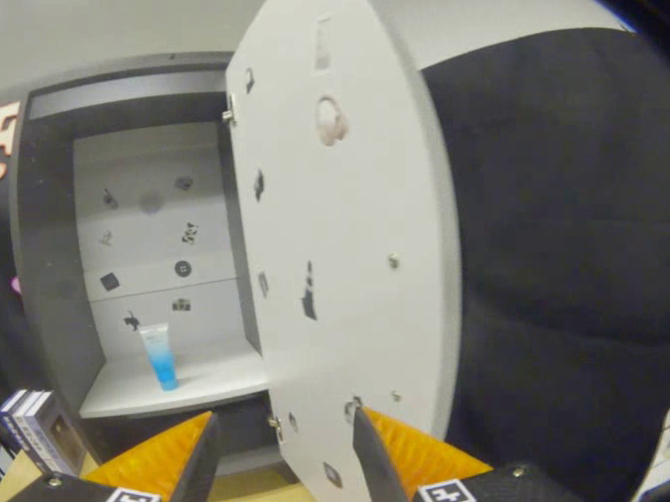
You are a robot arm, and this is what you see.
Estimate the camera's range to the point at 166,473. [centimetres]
7.1
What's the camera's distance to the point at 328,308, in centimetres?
28.5
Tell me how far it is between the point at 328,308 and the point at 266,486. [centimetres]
55.3
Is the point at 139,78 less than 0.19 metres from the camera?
No
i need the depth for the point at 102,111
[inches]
16.3
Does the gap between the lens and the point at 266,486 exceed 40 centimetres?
Yes
